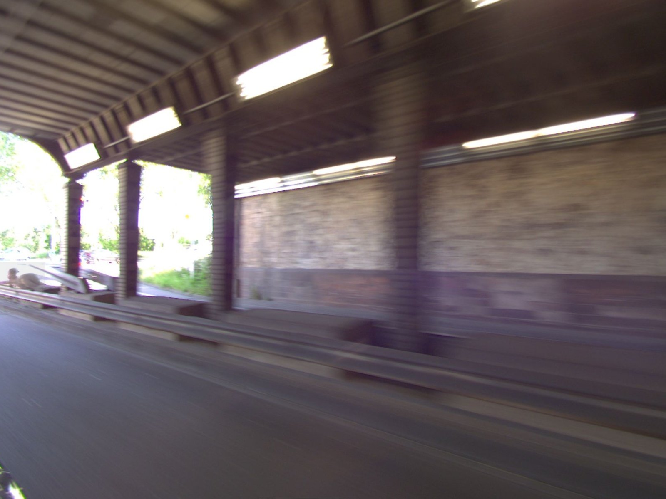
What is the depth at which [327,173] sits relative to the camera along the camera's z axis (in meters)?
12.7

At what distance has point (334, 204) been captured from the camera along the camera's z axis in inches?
518

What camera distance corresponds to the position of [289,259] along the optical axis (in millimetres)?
14347

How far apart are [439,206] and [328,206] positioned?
3.71 meters

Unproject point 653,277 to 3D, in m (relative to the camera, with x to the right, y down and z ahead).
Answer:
(6.14, 0.51, 8.33)

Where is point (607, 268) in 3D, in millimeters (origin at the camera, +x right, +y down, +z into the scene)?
(5565, 382, 8789)

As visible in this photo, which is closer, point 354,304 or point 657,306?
point 657,306

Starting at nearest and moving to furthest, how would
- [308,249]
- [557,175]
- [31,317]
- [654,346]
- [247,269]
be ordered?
[654,346] < [557,175] < [31,317] < [308,249] < [247,269]

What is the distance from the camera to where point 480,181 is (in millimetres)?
10408

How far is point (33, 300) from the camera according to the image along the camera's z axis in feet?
36.7

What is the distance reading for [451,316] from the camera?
34.8 ft

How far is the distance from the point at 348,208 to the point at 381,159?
8133mm

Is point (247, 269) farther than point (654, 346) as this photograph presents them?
Yes

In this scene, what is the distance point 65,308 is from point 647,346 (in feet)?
40.7

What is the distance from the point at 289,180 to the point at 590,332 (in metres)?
9.23

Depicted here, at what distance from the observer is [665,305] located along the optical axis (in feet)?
26.5

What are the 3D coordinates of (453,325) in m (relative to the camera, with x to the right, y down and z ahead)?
(2.95, 1.83, 10.42)

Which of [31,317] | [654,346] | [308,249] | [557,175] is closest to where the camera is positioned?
[654,346]

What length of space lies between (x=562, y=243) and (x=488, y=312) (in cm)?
219

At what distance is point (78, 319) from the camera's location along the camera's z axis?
939cm

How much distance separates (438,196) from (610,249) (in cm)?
390

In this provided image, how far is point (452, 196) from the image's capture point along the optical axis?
10829mm
